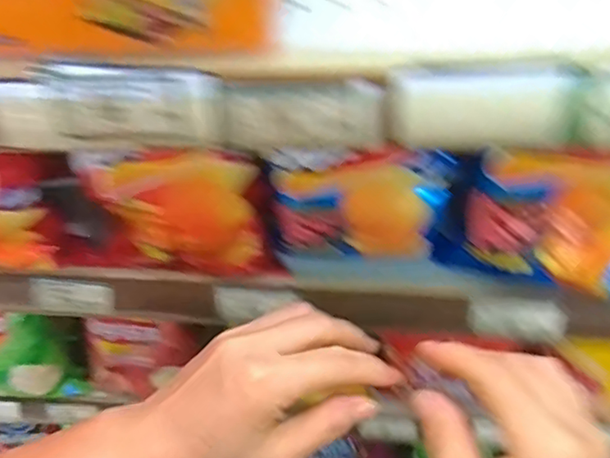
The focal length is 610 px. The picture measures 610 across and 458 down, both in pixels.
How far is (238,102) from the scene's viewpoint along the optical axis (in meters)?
0.290

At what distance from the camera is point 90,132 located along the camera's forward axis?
30.7 cm

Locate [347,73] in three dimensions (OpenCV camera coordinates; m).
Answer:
(0.019, -0.071, 0.280)

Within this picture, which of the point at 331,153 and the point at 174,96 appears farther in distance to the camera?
the point at 331,153

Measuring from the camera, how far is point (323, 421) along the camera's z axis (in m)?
0.299

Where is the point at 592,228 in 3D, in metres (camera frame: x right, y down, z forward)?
(0.175, 0.000, 0.371)

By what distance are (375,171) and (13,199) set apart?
226 mm

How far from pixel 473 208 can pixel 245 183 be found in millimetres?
150

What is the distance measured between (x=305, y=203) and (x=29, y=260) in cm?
20.2

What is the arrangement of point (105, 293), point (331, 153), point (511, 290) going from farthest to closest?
point (105, 293) > point (511, 290) > point (331, 153)

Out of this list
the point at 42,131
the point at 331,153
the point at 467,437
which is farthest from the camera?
the point at 331,153

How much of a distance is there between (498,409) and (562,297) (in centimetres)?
17.6

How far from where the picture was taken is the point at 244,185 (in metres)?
0.409

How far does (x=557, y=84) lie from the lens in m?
0.276

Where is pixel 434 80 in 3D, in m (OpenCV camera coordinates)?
(0.059, -0.068, 0.281)

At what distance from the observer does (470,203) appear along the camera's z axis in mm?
394

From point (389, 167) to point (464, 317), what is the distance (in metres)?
0.137

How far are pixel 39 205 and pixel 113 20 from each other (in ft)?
0.524

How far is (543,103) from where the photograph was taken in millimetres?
281

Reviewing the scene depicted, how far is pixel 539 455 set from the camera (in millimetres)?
246

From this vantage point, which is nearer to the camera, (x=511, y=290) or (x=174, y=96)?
(x=174, y=96)

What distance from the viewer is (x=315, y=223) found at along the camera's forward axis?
41.4 centimetres
